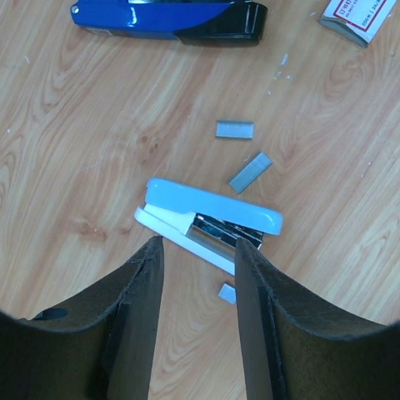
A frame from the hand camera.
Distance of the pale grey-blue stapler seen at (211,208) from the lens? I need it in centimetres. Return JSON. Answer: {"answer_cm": 25.8}
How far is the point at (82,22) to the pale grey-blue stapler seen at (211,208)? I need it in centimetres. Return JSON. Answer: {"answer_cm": 17.3}
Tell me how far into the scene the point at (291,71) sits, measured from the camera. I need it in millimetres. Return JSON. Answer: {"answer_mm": 273}
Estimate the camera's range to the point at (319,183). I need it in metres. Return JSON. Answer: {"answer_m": 0.272}
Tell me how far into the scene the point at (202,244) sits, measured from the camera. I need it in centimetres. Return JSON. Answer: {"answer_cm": 26.2}
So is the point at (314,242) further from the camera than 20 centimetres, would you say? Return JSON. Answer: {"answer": true}
